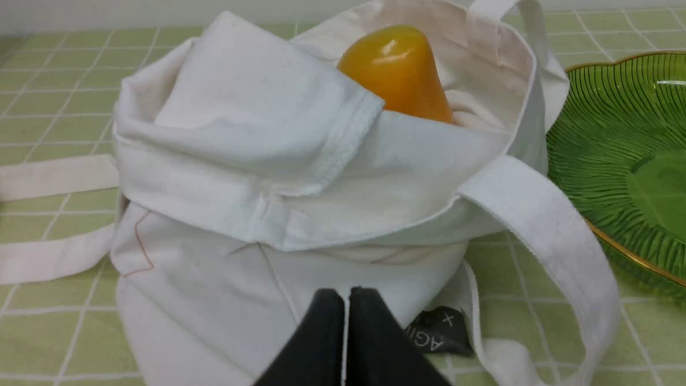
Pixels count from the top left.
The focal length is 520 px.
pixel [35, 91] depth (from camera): 461 millimetres
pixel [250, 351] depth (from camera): 216 millimetres
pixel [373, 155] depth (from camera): 198 millimetres
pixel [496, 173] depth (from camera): 192 millimetres
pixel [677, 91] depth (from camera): 389 millimetres
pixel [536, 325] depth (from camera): 258 millimetres
